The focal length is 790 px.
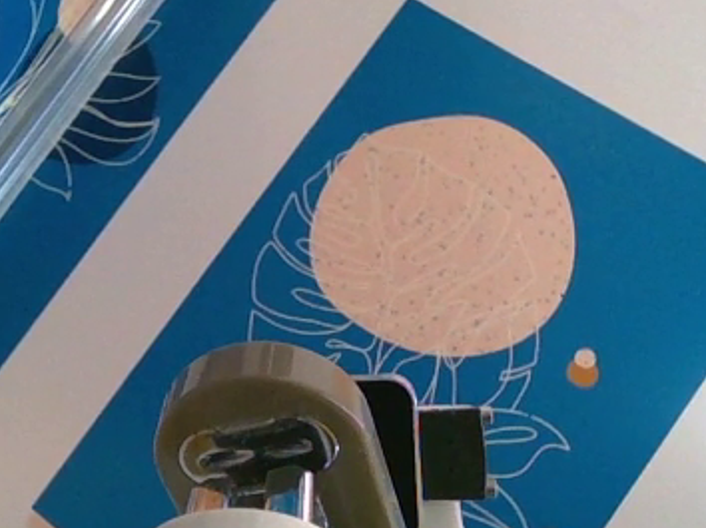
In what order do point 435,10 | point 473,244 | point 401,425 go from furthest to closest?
1. point 435,10
2. point 473,244
3. point 401,425

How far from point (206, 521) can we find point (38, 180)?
77.4 centimetres

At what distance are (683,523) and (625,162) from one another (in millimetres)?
317

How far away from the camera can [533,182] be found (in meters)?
0.749

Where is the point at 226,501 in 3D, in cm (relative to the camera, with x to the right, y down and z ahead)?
(-1.4, 2.7, 8.7)

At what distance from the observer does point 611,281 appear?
72.4cm

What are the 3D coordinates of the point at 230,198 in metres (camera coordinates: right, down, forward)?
(-0.120, -0.064, 0.762)

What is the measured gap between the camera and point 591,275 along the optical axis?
726mm

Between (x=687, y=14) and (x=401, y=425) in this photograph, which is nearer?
(x=401, y=425)

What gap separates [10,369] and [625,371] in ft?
1.862

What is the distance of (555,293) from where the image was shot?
72.3 cm

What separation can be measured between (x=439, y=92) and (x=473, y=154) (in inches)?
2.76

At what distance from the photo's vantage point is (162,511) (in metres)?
0.689

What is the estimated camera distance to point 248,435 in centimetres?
9.0

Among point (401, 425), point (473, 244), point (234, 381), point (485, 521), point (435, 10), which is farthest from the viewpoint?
point (435, 10)

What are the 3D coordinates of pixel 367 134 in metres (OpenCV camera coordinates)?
(0.012, -0.123, 0.768)

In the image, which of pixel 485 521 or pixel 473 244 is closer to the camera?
pixel 485 521

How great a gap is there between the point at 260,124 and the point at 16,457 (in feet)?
1.312

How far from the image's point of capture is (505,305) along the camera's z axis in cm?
72.2

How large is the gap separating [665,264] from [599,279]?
5.8 cm

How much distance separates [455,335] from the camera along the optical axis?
0.718 metres

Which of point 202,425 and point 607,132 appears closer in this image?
point 202,425

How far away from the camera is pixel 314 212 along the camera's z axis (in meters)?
0.753
